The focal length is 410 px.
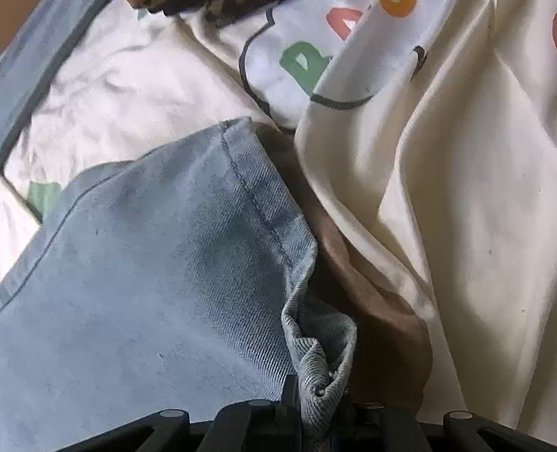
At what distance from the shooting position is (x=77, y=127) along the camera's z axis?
315 millimetres

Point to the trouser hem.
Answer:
[321, 356]

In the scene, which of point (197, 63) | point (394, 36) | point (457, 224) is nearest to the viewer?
point (457, 224)

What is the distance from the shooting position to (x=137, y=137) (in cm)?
26.8

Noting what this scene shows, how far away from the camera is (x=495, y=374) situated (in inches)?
5.83

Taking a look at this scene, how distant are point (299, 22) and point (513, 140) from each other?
5.58 inches

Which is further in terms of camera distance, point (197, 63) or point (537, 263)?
point (197, 63)

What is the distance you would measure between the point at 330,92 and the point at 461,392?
0.505 feet

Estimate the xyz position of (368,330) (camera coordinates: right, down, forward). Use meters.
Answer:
(0.037, 0.043, 0.160)

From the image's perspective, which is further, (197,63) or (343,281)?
(197,63)

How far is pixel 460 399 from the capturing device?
0.485 ft

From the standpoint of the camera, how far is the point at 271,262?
0.521 ft

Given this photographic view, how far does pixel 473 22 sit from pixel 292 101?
0.107 m

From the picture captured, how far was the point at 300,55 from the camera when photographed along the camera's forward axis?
0.223m

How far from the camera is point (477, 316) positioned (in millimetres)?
158

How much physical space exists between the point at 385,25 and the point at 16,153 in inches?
15.21

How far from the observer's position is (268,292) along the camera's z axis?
0.156m

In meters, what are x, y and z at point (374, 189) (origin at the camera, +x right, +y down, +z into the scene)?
(0.044, -0.018, 0.186)
